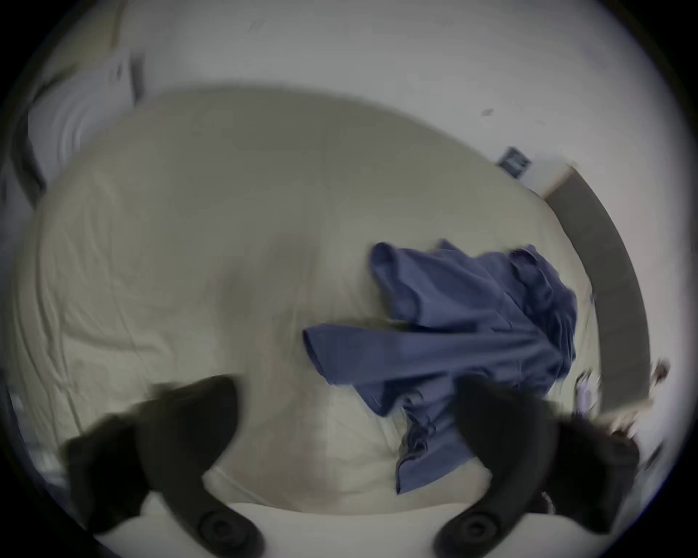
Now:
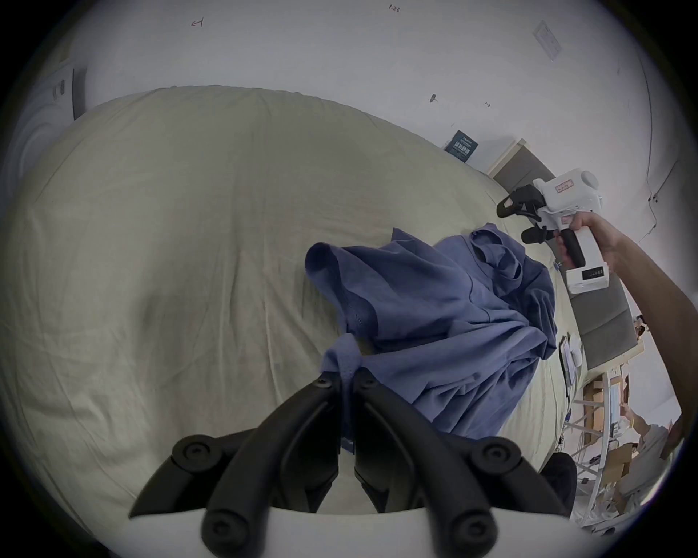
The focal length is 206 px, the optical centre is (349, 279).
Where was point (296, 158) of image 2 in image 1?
[364, 158]
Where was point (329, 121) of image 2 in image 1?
[394, 121]
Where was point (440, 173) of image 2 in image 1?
[491, 189]
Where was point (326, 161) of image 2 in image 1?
[390, 165]
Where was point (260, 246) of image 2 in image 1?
[330, 238]
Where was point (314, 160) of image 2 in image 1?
[380, 162]
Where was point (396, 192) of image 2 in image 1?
[450, 204]
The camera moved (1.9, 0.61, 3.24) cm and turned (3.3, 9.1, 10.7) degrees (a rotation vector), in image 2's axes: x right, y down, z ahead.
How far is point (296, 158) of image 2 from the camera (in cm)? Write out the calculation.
In image 1: (364, 158)
Lens distortion: too large to triangulate
Depth ≈ 24.8 cm
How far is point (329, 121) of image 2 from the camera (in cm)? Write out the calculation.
In image 1: (394, 121)
Lens distortion: too large to triangulate
Depth ≈ 38.5 cm
